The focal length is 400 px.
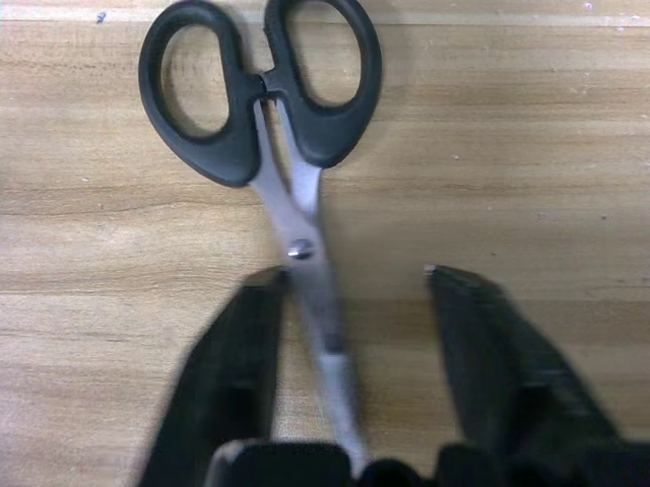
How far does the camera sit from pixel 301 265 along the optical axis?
0.11 metres

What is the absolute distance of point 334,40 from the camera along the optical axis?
0.11m

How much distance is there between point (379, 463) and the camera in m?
0.06

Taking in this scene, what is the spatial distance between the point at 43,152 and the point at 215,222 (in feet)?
0.18

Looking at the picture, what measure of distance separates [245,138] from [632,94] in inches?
4.39

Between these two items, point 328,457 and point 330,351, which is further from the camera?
point 330,351

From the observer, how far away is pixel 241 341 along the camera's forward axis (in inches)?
2.98

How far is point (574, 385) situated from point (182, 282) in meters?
0.10

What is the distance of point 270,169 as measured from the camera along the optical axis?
0.365ft

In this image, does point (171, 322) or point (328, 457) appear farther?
point (171, 322)

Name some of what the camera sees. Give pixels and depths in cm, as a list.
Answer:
- scissors (275, 123): 11.3 cm

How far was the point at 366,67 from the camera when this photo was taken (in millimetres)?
109

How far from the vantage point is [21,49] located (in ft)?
0.38

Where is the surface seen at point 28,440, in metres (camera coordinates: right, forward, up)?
(-0.084, 0.113, -0.056)

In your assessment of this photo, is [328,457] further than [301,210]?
No

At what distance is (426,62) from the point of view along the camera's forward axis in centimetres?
11.4

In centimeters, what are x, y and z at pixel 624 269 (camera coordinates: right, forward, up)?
(8.6, 11.3, -0.7)

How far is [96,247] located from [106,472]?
0.212 ft
